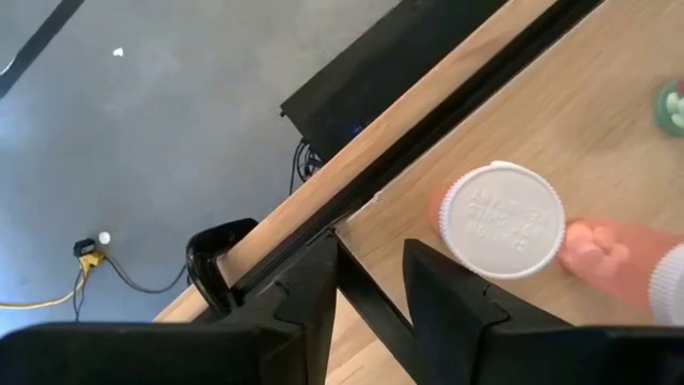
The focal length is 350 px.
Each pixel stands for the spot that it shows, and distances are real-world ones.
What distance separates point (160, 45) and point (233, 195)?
58.4 cm

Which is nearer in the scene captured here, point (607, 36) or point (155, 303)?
point (607, 36)

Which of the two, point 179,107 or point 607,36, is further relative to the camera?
point 179,107

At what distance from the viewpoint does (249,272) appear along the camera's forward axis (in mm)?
303

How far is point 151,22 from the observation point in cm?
119.8

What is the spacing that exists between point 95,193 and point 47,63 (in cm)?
52.7

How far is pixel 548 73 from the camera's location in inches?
5.06

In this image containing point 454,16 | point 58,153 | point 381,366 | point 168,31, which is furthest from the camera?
point 58,153

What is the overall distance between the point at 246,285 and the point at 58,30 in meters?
1.549

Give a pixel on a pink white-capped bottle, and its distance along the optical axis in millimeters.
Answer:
(502,218), 90 millimeters

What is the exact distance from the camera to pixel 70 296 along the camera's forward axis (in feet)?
4.359

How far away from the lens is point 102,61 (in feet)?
4.093

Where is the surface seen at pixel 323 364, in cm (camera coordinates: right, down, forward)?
(-0.5, 3.9, 8.0)

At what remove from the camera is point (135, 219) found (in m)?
1.258

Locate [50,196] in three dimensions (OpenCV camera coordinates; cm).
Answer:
(-114.2, 0.3, 133.1)

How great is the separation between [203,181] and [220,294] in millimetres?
1000

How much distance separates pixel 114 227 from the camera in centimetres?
127.8

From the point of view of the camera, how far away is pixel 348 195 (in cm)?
28.8
